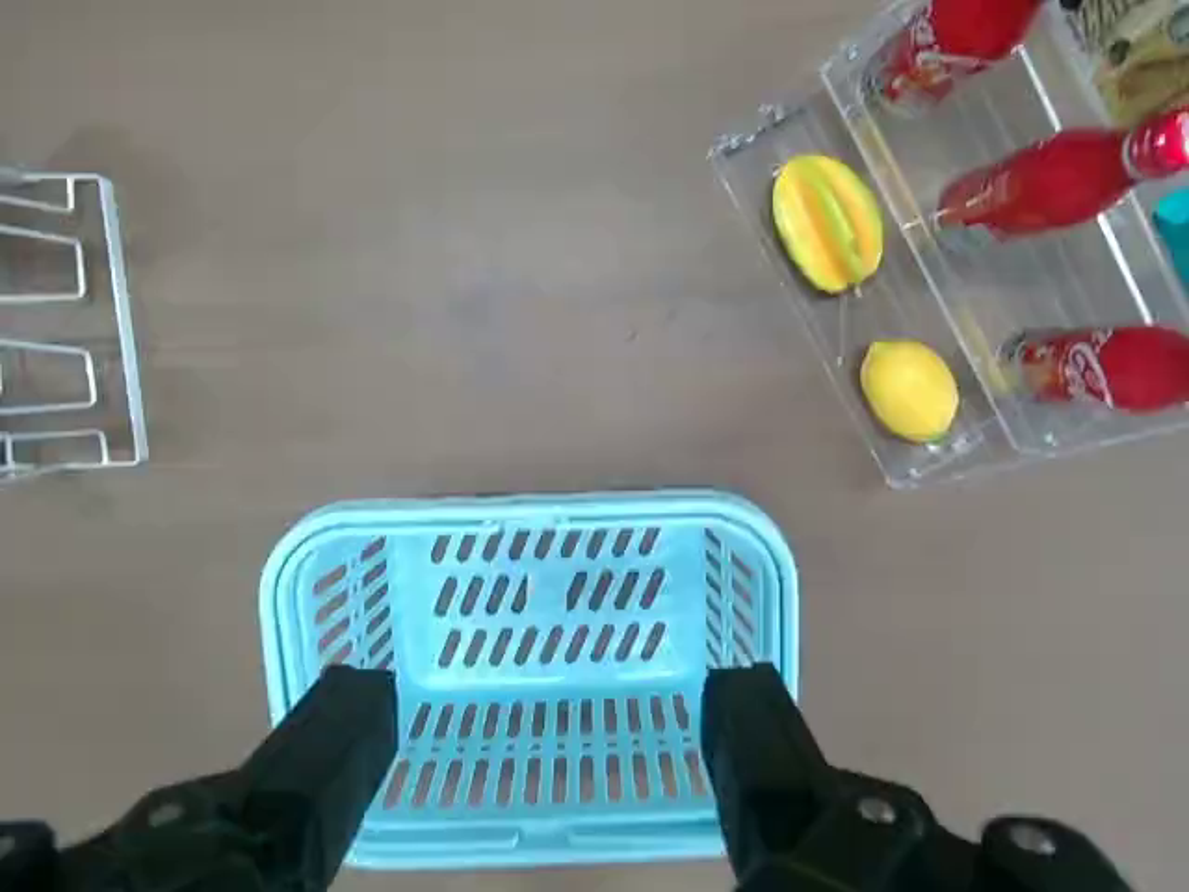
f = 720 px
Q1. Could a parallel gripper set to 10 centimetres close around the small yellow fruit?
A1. Yes.

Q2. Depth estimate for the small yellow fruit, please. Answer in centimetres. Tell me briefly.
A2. 53 centimetres.

